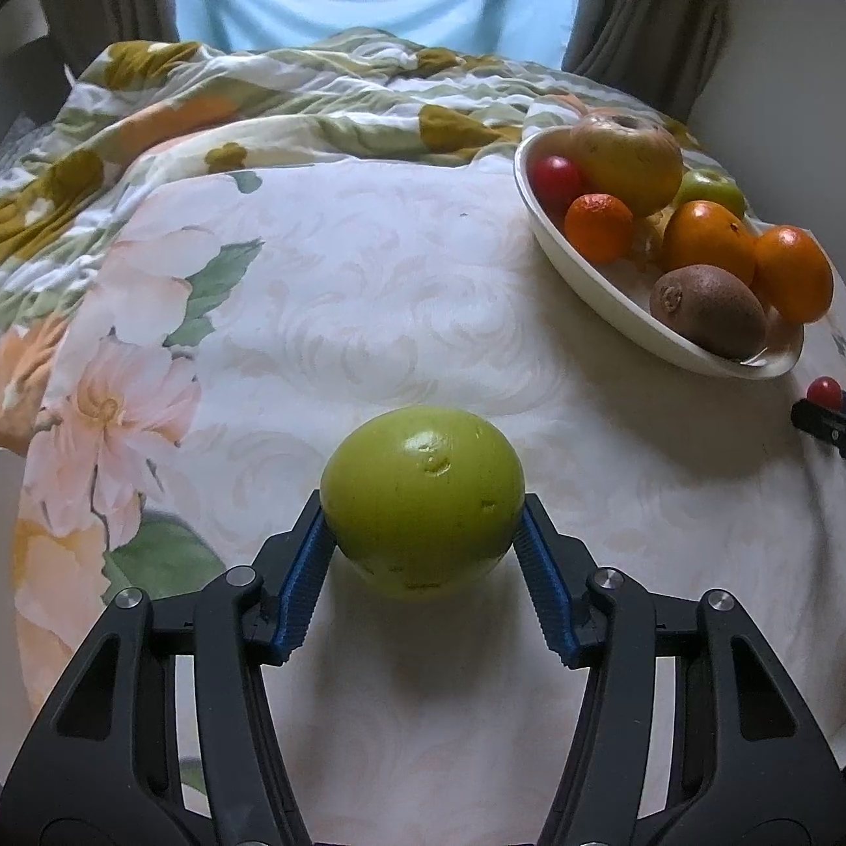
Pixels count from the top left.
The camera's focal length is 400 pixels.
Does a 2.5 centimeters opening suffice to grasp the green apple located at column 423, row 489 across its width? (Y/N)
N
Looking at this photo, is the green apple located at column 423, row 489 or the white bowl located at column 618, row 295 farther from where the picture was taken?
white bowl
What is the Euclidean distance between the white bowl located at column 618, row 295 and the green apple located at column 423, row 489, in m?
0.109
